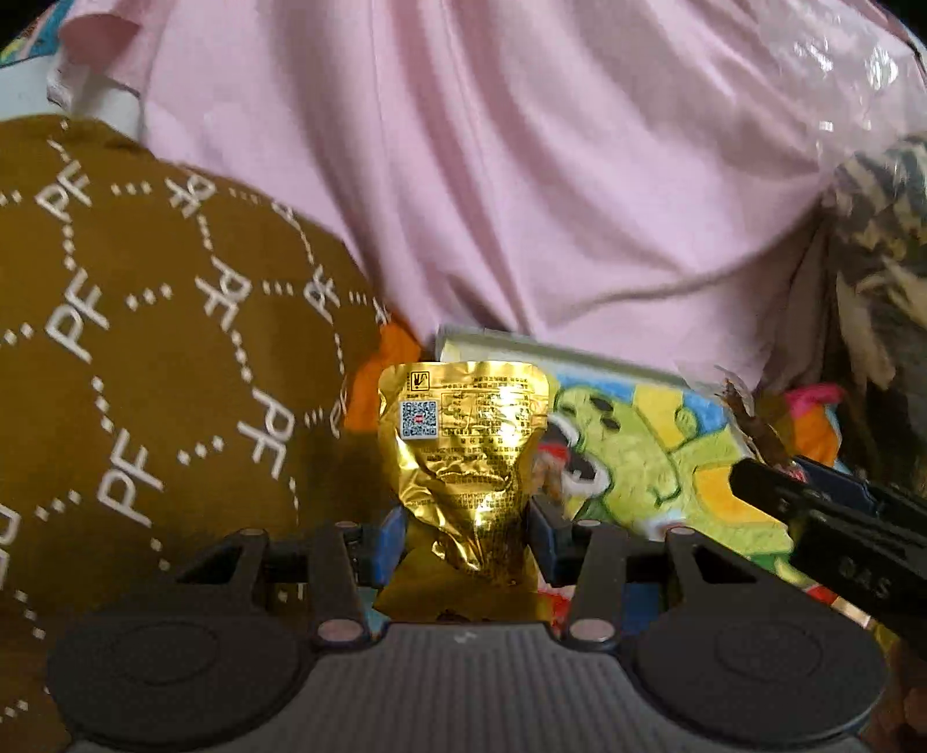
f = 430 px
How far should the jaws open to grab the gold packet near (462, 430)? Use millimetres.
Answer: ~49 millimetres
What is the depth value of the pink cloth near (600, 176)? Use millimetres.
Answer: ~323 millimetres
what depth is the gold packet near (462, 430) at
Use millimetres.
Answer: ~146 millimetres
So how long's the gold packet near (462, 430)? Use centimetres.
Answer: ~7.2 centimetres
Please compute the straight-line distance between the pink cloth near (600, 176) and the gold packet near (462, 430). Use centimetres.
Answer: ~29.5 centimetres
